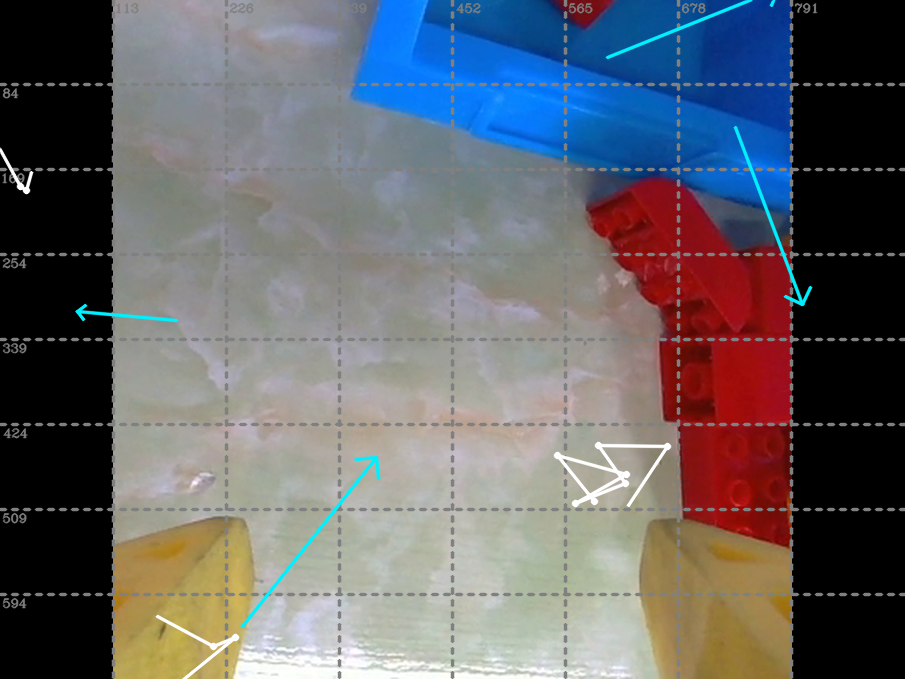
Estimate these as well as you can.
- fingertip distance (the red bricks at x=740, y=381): 16.7 centimetres.
